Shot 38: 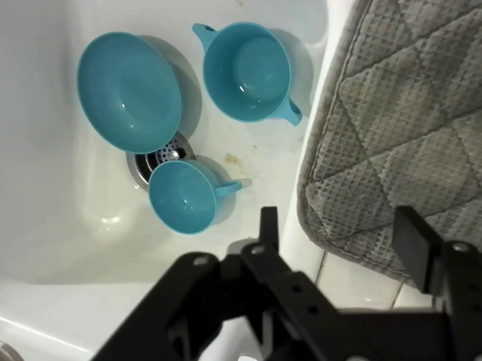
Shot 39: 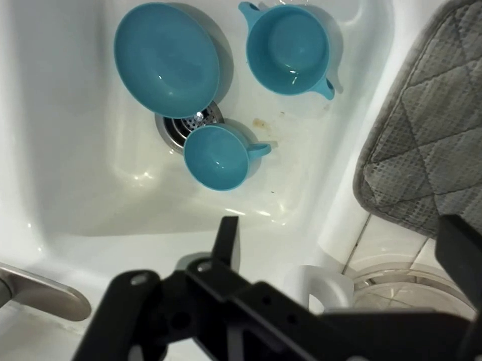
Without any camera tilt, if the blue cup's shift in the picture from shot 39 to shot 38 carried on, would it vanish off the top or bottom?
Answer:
Top
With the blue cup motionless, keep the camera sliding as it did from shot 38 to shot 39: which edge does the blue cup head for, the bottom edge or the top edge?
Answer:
The bottom edge
